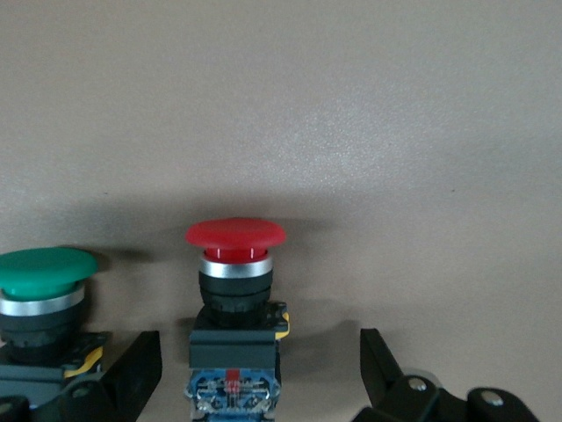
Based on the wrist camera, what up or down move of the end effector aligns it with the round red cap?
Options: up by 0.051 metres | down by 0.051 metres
up by 0.051 metres

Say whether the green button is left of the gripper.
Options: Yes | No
Yes

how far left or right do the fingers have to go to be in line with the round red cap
left by 0.007 metres

